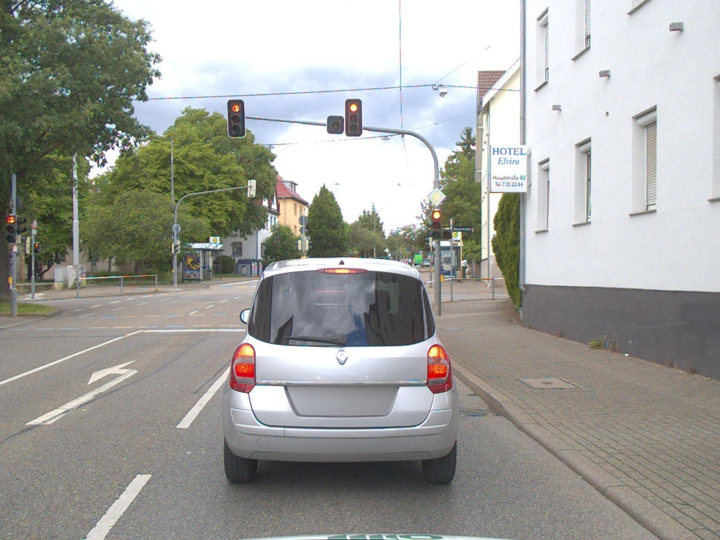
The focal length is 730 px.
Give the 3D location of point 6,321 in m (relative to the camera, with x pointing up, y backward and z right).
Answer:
(-1.40, -20.35, -9.99)

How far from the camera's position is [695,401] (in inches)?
302

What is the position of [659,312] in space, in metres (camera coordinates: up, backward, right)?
(-0.58, -10.41, 4.25)

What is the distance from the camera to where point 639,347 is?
11.0 metres

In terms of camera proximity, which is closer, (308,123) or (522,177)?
(522,177)

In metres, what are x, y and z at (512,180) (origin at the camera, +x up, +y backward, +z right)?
(1.89, -16.09, 3.38)

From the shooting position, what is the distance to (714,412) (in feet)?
23.3

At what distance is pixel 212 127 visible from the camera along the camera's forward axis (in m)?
67.4

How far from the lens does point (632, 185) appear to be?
11.2m

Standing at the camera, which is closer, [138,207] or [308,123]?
[308,123]

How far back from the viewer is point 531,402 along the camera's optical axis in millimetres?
7819

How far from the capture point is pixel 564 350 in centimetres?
1199

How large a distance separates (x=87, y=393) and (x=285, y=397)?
4.84 metres

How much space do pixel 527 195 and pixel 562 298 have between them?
3078 millimetres

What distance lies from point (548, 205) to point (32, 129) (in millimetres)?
15450

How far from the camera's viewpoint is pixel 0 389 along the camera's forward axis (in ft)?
30.0

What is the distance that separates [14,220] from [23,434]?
17197 mm

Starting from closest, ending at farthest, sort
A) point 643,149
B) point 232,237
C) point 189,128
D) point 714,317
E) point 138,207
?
point 714,317 → point 643,149 → point 138,207 → point 189,128 → point 232,237

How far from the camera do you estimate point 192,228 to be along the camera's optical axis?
1985 inches

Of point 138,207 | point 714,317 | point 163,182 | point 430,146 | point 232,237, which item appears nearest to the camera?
point 714,317

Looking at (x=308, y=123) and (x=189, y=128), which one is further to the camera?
(x=189, y=128)

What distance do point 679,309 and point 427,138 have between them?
41.7ft

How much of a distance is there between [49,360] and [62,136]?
15.7 m
